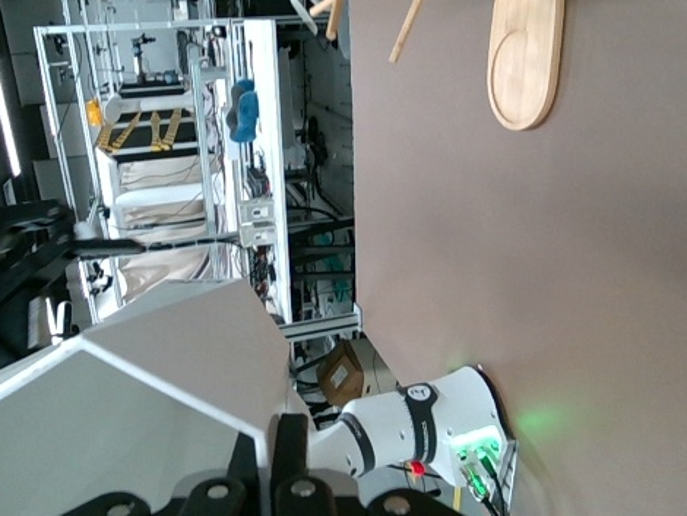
Please tell me the depth of point (234, 494) as seen from the camera. (Unit: centimeters)
Answer: 11.6 centimeters.
Please tell me the depth of point (423, 47) as seen from the camera. (Unit: centimeters)
Answer: 105.0 centimeters.
Please tell me the depth of point (367, 281) as seen from the camera. (Unit: centimeters)
Answer: 158.1 centimeters.
